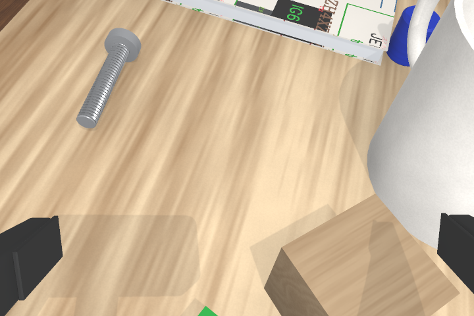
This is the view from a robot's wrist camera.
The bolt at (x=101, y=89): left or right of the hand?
left

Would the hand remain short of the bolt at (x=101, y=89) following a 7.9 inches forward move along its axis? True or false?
False.

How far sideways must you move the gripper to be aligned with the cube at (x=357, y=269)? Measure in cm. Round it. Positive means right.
4

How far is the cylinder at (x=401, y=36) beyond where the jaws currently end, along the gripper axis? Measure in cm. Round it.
16

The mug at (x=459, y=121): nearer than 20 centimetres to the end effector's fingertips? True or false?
True.

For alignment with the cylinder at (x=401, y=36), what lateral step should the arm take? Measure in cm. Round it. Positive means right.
9

